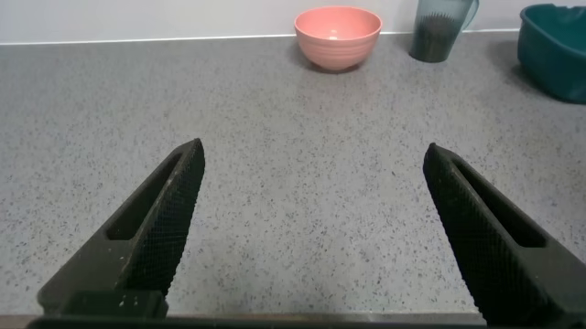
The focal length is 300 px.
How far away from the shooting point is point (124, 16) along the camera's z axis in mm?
610

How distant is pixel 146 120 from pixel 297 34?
0.275m

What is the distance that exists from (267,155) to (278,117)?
0.263ft

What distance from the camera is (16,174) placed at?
36.9 centimetres

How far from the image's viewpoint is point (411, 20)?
0.608 m

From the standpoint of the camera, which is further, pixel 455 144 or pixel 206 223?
pixel 455 144

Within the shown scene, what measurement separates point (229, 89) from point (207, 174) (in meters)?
0.191

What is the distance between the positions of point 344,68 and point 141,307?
52.5 centimetres

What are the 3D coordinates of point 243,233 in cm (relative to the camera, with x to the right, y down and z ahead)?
(-4.5, 7.2, 30.2)

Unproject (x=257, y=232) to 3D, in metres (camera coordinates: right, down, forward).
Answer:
(-0.030, 0.071, 0.302)

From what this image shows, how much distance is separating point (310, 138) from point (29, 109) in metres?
0.454

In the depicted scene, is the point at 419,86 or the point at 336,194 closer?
the point at 336,194

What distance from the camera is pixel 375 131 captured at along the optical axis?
408 mm

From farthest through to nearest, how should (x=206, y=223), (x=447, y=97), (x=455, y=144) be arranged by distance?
(x=447, y=97) > (x=455, y=144) > (x=206, y=223)

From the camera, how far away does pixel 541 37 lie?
42.0 centimetres

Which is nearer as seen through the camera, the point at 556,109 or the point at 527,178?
the point at 527,178

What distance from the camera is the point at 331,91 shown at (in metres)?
0.478

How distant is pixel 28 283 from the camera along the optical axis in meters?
0.270

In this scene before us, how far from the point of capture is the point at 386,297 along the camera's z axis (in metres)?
0.255

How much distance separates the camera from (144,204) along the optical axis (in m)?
0.088

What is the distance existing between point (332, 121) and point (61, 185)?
14.04 inches

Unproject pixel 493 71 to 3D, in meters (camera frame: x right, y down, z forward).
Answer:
(0.355, -0.158, 0.505)

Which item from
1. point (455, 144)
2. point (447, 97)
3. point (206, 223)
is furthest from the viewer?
point (447, 97)
